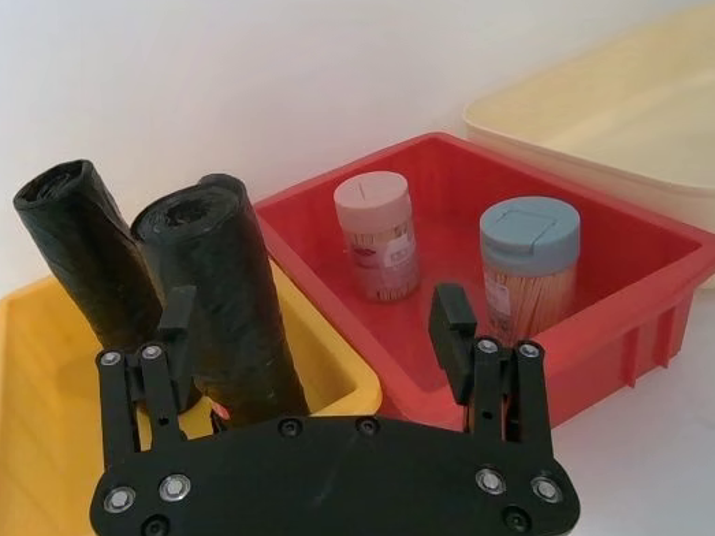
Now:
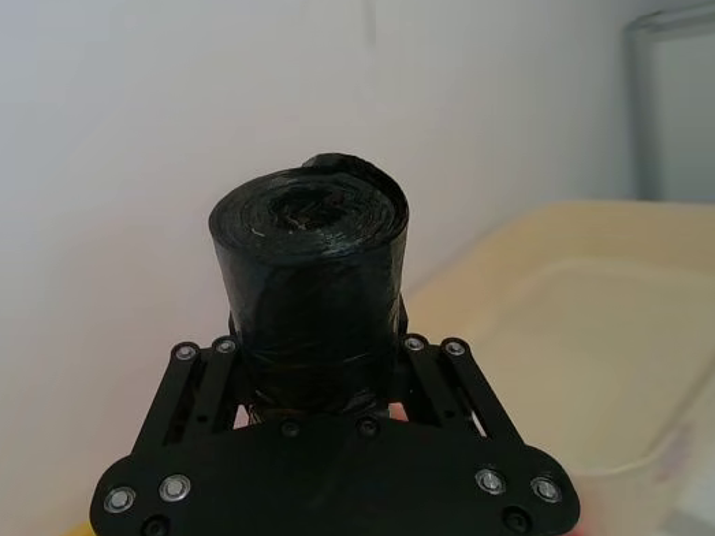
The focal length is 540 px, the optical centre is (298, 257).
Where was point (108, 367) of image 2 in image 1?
[244, 77]
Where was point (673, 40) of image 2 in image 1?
out of view
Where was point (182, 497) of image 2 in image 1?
on the gripper
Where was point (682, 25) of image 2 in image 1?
out of view
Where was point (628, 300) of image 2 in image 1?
out of view
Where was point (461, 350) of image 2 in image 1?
on the gripper
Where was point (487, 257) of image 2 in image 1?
[630, 58]
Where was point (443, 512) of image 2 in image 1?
on the gripper
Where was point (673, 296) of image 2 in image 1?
out of view
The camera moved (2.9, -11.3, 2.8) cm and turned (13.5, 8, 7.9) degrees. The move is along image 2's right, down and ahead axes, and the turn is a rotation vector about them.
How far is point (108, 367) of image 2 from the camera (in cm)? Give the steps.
Match in image 1: (244, 77)
Lens distortion: small
Without the rotation = (244, 77) rotated by (-13.5, -8, -7.9) degrees = (155, 221)
Shift in y = 221 − 367 = -146 px
Pixels from centre = 221 − 257 = -36 px
Depth = (focal length × move down − pixels from centre × move ahead) / shift = (540 × (-11.3) − (-36) × 2.8) / (-146) = (-6102 − (-100.8)) / (-146) = -6001.2 / (-146) = 41.1 cm
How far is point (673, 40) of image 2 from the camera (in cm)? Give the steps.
Match in image 1: out of view, so can't triangulate
Estimated depth ≈ 70.6 cm
